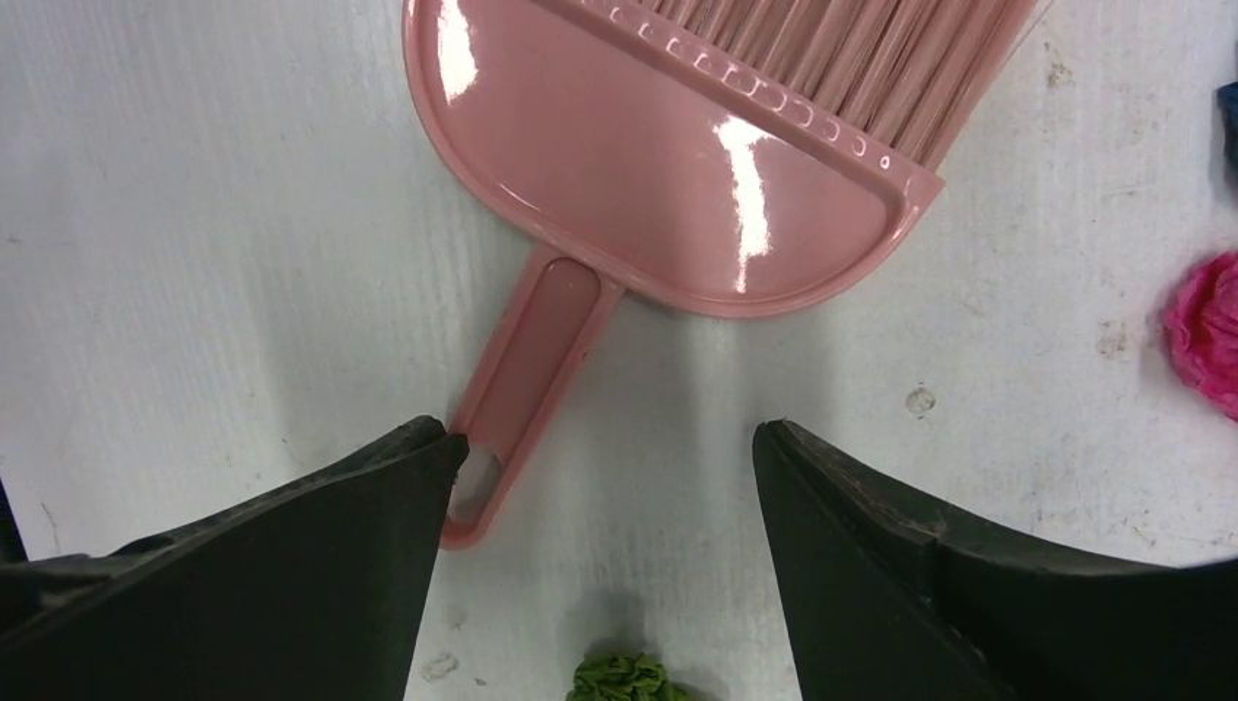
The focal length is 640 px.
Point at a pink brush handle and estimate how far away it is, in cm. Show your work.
Position in the image: (565, 298)
Edges: (470, 382), (547, 424)
Apparent size = √((547 − 470)² + (424 − 382)²) = 88 px
Actual size ≈ 2.1 cm
Distance = focal length × actual size ÷ apparent size = 640 × 2.1 ÷ 88 = 15.3 cm
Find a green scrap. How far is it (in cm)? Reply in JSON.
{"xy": [599, 672], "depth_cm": 16.0}
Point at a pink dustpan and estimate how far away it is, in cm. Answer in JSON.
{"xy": [698, 193], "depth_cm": 14.4}
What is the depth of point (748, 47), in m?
0.138
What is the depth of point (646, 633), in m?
0.169
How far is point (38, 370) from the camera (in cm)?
16.0
